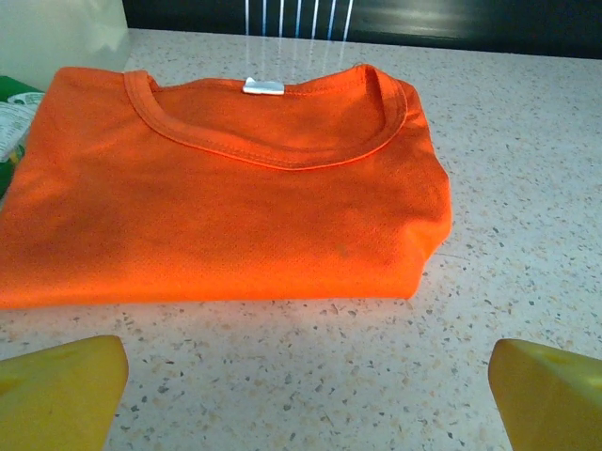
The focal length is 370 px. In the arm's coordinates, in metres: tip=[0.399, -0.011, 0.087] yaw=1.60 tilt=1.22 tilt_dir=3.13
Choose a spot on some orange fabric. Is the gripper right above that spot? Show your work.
Orange fabric: at (201, 190)
Spot straight below the gripper: (284, 433)
Error right in the picture ≈ -0.049 m
Error up in the picture ≈ 0.100 m
Picture right, in the arm's axes = (cos(yaw), sin(yaw)) = (cos(1.60), sin(1.60)) = (-0.029, 1.000)
Picture up, in the arm's axes = (-sin(yaw), cos(yaw)) = (-1.000, -0.029)
Move = error right × picture right + error up × picture up = -0.049 × (-0.029, 1.000) + 0.100 × (-1.000, -0.029) = (-0.099, -0.052) m
Target = tip + move = (0.399, -0.011) + (-0.099, -0.052) = (0.300, -0.063) m
Length of the move = √((-0.099)² + (-0.052)²) = 0.112 m
Lined up (within 0.02 m)? 0.112 ≥ 0.02, so no
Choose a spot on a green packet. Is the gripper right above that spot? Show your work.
Green packet: at (20, 99)
Spot straight below the gripper: (284, 433)
Error right in the picture ≈ -0.189 m
Error up in the picture ≈ 0.187 m
Picture right, in the arm's axes = (cos(yaw), sin(yaw)) = (cos(1.60), sin(1.60)) = (-0.029, 1.000)
Picture up, in the arm's axes = (-sin(yaw), cos(yaw)) = (-1.000, -0.029)
Move = error right × picture right + error up × picture up = -0.189 × (-0.029, 1.000) + 0.187 × (-1.000, -0.029) = (-0.182, -0.194) m
Target = tip + move = (0.399, -0.011) + (-0.182, -0.194) = (0.217, -0.205) m
Length of the move = √((-0.182)² + (-0.194)²) = 0.266 m
Lined up (within 0.02 m)? 0.266 ≥ 0.02, so no
